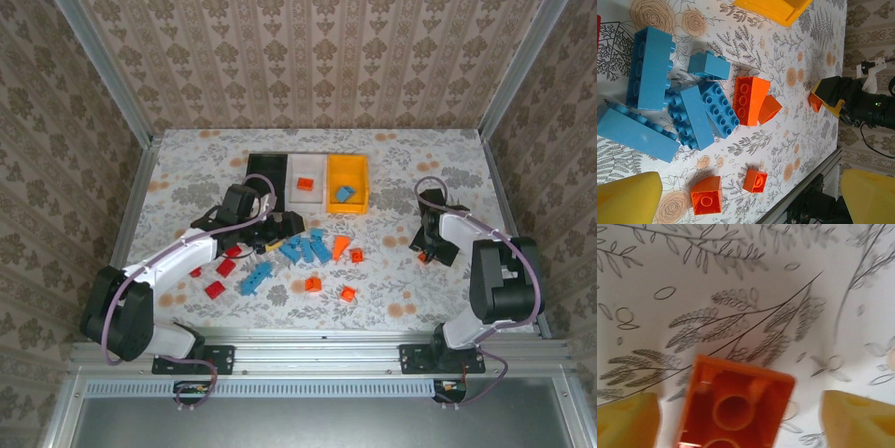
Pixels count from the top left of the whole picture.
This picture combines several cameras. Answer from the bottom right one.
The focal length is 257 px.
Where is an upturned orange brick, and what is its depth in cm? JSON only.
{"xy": [736, 412], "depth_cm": 9.7}
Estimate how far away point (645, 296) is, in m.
0.091
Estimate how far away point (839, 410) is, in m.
0.078
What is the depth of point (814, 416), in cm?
10.9
